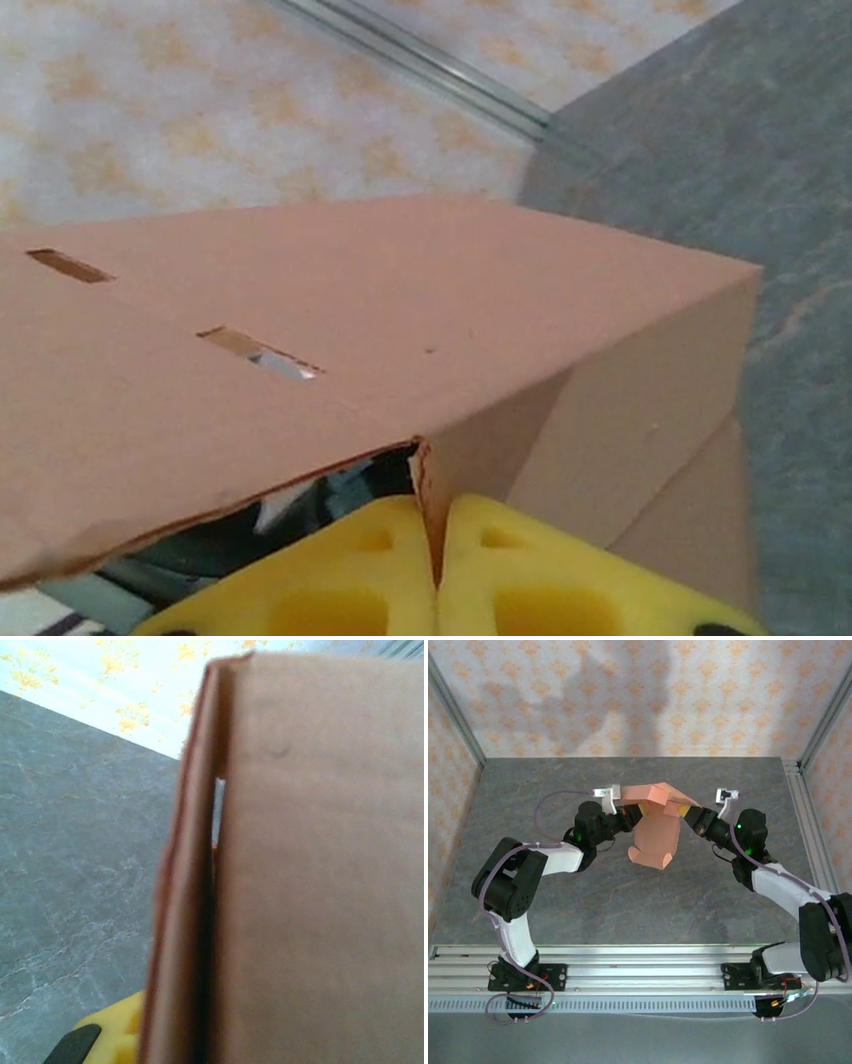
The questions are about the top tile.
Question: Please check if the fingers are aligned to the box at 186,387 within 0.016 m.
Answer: nope

